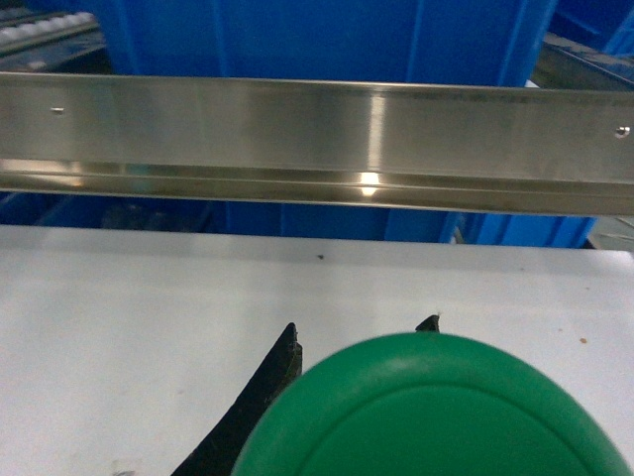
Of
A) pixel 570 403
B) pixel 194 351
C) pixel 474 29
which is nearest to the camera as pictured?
pixel 570 403

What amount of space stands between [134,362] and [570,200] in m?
0.373

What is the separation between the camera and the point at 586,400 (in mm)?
302

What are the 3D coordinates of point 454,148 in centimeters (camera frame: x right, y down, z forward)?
(9.6, -7.2, 29.1)

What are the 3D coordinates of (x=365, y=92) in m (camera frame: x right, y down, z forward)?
(0.028, -0.103, 0.266)

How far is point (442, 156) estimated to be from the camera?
0.972 ft

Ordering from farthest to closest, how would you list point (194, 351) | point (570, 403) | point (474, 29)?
1. point (194, 351)
2. point (474, 29)
3. point (570, 403)

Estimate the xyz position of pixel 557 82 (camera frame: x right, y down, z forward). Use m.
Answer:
(0.249, -0.175, 0.423)

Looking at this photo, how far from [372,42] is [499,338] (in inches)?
9.96

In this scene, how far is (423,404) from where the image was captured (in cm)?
6.8

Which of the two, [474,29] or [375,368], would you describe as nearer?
[375,368]

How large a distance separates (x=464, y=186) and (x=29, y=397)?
365 mm

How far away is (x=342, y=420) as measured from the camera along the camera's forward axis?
6.6 cm

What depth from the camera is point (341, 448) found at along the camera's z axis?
0.064 metres

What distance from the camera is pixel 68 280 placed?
1.222ft

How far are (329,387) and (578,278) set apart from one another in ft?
1.306

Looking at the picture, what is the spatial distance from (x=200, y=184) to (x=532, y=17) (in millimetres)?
267

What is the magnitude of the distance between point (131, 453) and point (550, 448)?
0.283 m

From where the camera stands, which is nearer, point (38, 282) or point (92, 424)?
point (92, 424)

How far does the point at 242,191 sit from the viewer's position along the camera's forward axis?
0.324m

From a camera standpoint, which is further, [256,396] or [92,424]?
[92,424]

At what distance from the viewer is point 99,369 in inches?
12.22

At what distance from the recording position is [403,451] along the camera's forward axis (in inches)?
2.50
